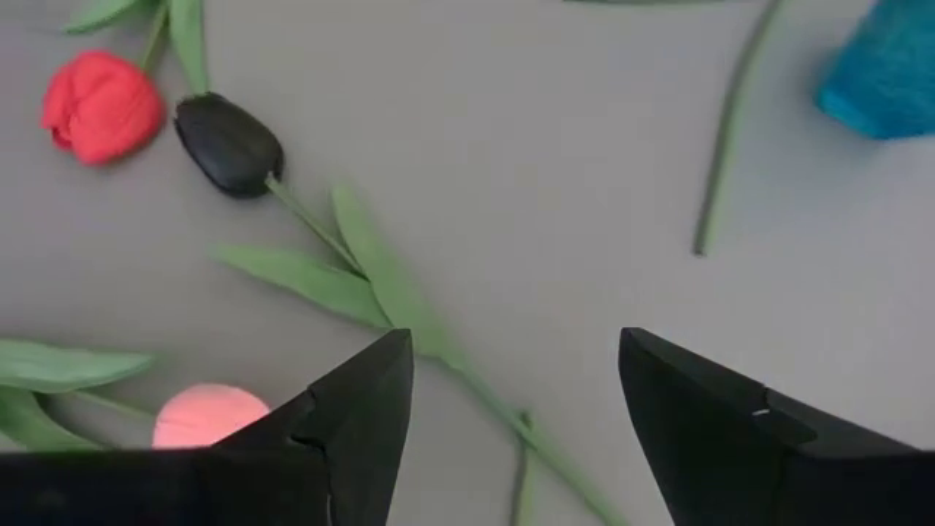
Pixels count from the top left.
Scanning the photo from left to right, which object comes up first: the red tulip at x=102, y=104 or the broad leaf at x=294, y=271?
the red tulip
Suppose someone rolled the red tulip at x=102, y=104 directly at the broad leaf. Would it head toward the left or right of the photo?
right
